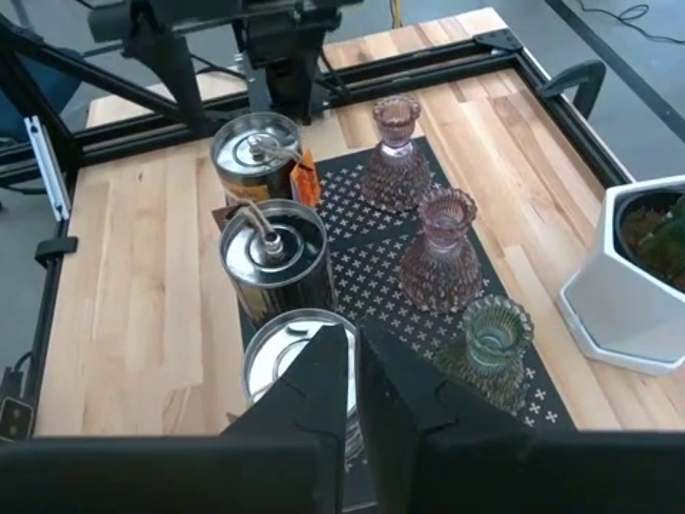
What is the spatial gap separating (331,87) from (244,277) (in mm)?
526

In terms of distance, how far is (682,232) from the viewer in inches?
14.82

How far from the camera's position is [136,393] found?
0.50 meters

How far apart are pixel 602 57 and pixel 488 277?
219.0 cm

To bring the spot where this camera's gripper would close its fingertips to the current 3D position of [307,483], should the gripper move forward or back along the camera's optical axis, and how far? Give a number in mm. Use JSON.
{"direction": "back", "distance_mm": 74}

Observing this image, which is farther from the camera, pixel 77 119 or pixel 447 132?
pixel 77 119

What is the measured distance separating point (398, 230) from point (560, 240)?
25.0cm

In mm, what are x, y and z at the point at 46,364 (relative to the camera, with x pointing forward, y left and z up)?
(530, 358, -130)

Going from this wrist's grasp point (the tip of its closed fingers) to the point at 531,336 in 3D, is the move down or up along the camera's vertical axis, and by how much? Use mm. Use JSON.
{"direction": "down", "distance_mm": 25}

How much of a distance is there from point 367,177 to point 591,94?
0.47 m

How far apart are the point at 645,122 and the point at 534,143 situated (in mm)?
1545

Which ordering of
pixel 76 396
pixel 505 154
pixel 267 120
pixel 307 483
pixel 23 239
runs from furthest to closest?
1. pixel 23 239
2. pixel 505 154
3. pixel 76 396
4. pixel 267 120
5. pixel 307 483

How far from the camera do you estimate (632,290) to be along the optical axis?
0.39 m

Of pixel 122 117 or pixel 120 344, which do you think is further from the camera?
pixel 122 117

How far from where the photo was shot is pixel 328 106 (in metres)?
0.74

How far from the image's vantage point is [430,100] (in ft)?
2.42

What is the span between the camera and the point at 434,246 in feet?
1.13

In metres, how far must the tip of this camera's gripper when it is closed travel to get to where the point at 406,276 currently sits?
0.28

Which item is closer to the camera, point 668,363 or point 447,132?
point 668,363

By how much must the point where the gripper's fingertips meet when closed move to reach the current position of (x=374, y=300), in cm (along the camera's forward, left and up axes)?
(28.1, -2.4, -1.7)

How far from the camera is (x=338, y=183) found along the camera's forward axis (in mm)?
470

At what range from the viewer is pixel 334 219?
1.467ft

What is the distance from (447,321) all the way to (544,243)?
259 millimetres

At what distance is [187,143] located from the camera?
737 millimetres

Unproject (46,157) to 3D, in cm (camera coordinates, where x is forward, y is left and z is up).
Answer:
(65.4, 44.1, 14.8)

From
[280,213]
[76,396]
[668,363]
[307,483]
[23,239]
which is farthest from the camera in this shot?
[23,239]

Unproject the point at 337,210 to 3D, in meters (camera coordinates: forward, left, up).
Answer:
(0.452, 0.006, 0.045)
